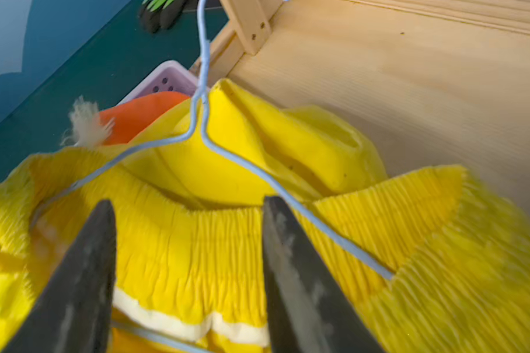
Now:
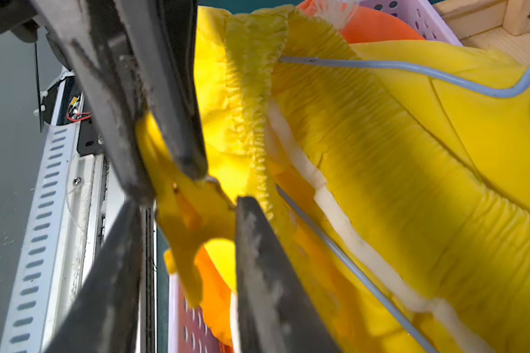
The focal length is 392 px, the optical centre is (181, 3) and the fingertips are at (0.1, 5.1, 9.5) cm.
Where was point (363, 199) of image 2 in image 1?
[137, 275]
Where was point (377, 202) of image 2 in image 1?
[144, 268]
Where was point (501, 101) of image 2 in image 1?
[188, 139]
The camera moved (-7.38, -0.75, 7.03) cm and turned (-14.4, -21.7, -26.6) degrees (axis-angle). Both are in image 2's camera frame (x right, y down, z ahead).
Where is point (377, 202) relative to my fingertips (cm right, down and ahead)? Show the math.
Same point in image 1: (144, 268)
Lens distortion: small
Without the rotation = (144, 268) rotated by (14.4, 21.7, 26.6) degrees = (205, 137)
Shift in x = 205 - 377 = -172 px
Pixels from centre = 205 - 181 = 24 px
Depth = (focal length * move right - pixels from centre * move ahead) / shift = (392 * (-7.38) - 24 * 7.03) / (-172) = (-2892.96 - 168.72) / (-172) = -3061.68 / (-172) = 17.8 cm
Right of the camera ~ 8.9 cm
Down from the camera ~ 8.5 cm
From the fingertips = (right, down, depth) - fingertips = (8.9, 8.5, 17.8) - (0.1, 5.1, 9.5) = (8.8, 3.4, 8.3) cm
Would closing now pinch that exact spot? no
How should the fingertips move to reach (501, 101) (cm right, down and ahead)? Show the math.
Same point in image 1: (188, 139)
Lens distortion: small
Without the rotation = (188, 139) rotated by (14.4, 21.7, 26.6) degrees = (294, 65)
Shift in x = 294 - 501 = -207 px
Pixels from centre = 294 - 181 = 113 px
Depth = (focal length * move right - pixels from centre * move ahead) / shift = (392 * (-7.38) - 113 * 7.03) / (-207) = (-2892.96 - 794.39) / (-207) = -3687.35 / (-207) = 17.8 cm
Right of the camera ~ 14.5 cm
Down from the camera ~ 4.2 cm
From the fingertips = (right, down, depth) - fingertips = (14.5, 4.2, 17.8) - (0.1, 5.1, 9.5) = (14.4, -0.9, 8.3) cm
Would closing now pinch that exact spot? no
